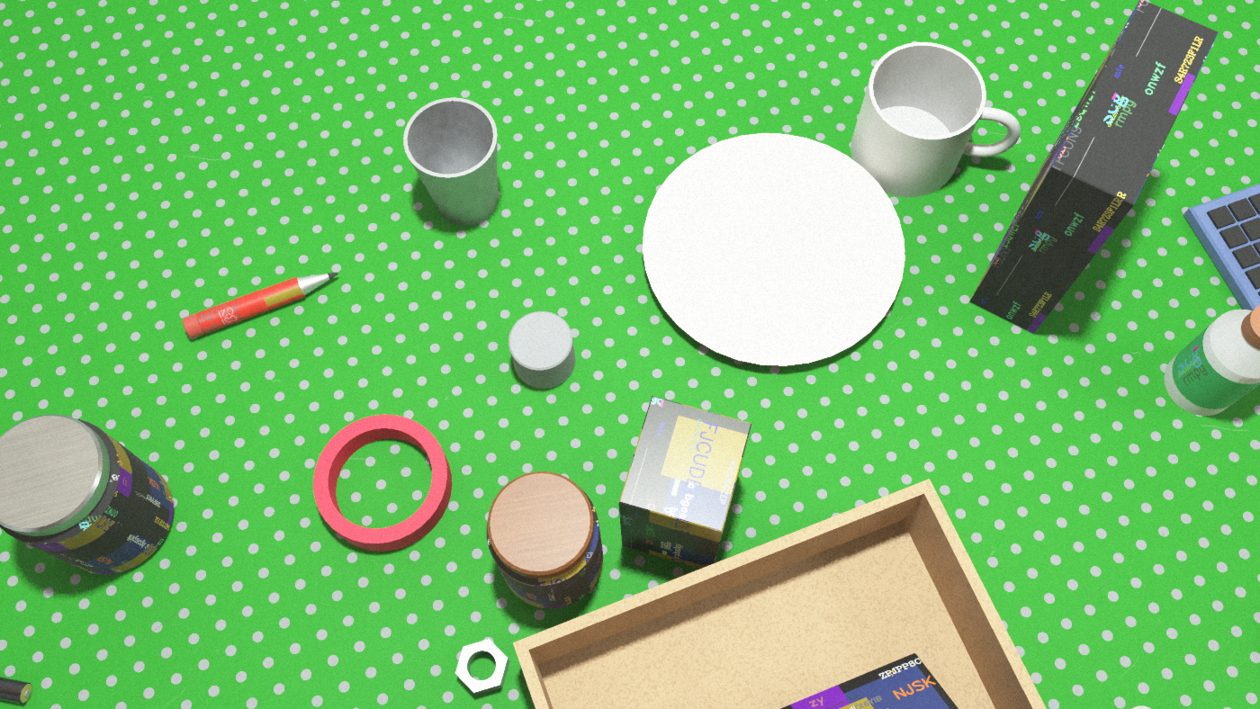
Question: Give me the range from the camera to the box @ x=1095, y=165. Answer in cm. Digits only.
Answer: 73.5

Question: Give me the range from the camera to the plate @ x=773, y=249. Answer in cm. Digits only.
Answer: 93.8

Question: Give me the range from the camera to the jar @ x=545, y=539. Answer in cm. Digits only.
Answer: 74.2

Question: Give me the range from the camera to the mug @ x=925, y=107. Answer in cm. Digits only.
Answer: 98.2

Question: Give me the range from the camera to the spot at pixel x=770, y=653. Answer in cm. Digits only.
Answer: 81.8

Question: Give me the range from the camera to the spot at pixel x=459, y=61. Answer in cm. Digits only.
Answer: 101.7

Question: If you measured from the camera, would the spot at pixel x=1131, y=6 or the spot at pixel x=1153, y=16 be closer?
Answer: spot at pixel x=1153, y=16

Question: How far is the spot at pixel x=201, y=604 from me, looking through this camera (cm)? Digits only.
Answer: 83.9

